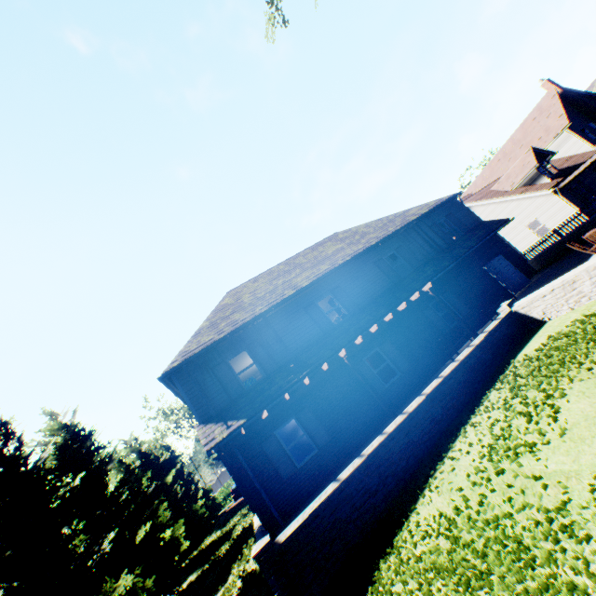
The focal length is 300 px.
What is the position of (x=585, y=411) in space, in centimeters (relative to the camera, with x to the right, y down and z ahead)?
(451, 178, 468)

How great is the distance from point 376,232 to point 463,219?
19.0ft

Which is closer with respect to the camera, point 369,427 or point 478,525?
point 478,525

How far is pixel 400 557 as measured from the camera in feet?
17.1

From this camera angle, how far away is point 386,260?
54.5 ft

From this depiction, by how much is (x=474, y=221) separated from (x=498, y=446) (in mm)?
17558

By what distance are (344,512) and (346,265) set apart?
11.5 m

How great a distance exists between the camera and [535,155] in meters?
23.4

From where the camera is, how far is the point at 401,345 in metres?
14.3

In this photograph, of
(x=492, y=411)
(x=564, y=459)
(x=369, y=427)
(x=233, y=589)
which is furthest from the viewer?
(x=369, y=427)

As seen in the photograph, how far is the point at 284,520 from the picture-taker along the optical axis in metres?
10.4

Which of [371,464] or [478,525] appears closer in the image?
[478,525]

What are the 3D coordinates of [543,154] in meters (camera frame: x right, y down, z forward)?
(19.83, -11.63, 24.08)

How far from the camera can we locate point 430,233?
18.2m

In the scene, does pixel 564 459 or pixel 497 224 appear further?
pixel 497 224

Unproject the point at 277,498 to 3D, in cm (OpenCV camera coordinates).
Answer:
(-72, 720, 1069)

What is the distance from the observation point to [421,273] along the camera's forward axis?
52.0 feet

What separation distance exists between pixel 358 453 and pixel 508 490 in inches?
290

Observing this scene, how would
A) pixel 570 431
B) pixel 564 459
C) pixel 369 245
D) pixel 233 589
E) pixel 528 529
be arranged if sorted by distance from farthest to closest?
pixel 369 245 > pixel 233 589 > pixel 570 431 > pixel 564 459 > pixel 528 529

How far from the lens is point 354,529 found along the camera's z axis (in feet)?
21.0

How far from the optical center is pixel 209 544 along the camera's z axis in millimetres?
19219

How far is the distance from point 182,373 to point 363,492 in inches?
328

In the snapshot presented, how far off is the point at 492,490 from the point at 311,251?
1755 cm
